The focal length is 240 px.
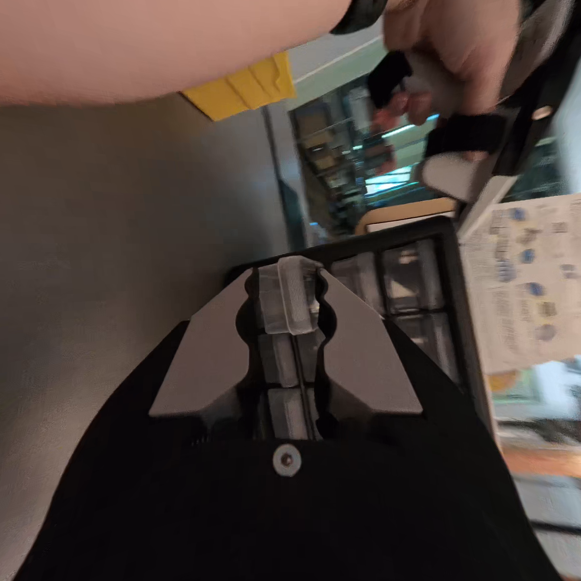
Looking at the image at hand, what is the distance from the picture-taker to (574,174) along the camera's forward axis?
6.571 feet

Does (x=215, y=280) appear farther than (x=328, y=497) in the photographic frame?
Yes

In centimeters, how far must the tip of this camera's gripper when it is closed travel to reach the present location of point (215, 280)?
12.2

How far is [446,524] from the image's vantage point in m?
0.042

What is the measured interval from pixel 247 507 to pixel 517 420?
535.3 cm

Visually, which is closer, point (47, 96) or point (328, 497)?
point (328, 497)

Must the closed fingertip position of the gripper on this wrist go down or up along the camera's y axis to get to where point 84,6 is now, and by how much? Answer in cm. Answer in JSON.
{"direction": "up", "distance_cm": 7.3}

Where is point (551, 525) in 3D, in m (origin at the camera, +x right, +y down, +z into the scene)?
(1.371, 1.236, 1.281)

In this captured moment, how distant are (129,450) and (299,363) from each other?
19.5 centimetres

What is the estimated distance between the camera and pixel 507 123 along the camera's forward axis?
0.165 m

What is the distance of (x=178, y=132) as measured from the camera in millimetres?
235

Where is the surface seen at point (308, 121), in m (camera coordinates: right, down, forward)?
(0.244, -2.258, 3.251)

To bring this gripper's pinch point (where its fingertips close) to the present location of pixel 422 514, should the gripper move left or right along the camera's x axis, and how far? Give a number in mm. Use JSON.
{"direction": "right", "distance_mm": 25}

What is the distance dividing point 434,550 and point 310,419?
0.723 feet

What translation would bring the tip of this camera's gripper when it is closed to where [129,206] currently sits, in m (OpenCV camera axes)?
(-0.114, -0.047, 0.022)

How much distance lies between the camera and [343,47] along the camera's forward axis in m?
2.486

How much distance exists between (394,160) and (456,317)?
5414mm

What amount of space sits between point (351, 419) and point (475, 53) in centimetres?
20.9

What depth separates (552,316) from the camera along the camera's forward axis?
0.421m

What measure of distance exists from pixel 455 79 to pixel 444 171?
2.31 inches

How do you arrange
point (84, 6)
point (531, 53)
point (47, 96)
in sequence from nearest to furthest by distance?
point (84, 6) < point (47, 96) < point (531, 53)

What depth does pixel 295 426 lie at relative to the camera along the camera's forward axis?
0.241m

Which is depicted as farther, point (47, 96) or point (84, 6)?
point (47, 96)

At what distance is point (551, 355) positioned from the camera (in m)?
0.414

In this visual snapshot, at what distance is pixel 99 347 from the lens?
0.143m

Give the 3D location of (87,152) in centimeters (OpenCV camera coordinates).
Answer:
(-12.9, -8.7, 15.5)

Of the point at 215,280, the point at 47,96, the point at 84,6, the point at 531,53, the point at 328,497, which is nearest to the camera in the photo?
the point at 328,497
